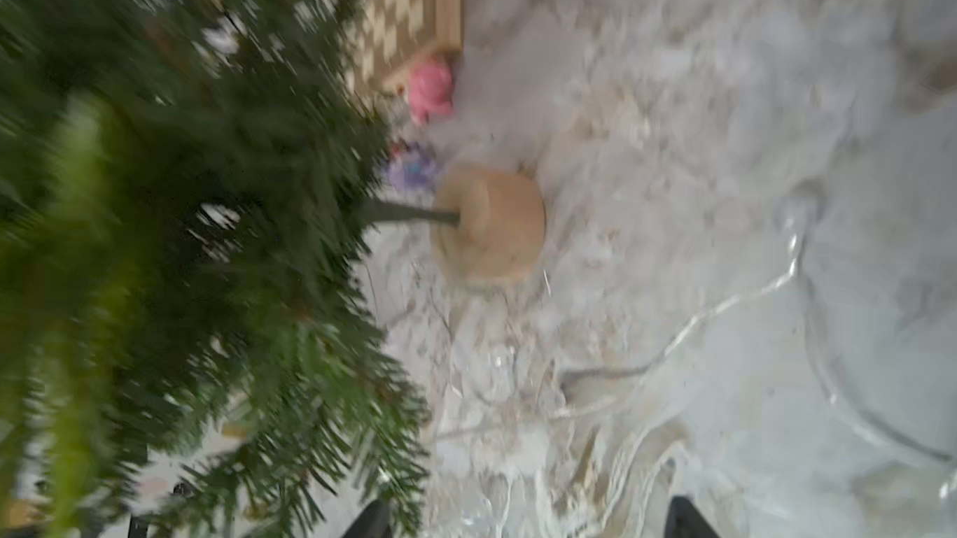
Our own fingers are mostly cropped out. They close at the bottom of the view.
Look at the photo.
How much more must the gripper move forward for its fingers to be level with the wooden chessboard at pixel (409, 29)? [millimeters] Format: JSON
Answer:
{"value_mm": 403}
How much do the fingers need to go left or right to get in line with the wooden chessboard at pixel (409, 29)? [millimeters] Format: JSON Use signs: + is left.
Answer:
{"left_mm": 111}
